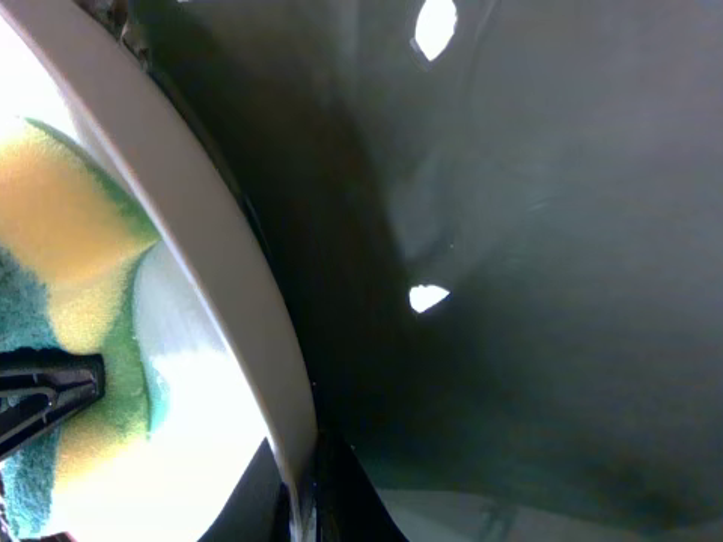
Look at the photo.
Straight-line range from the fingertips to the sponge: 7 cm.
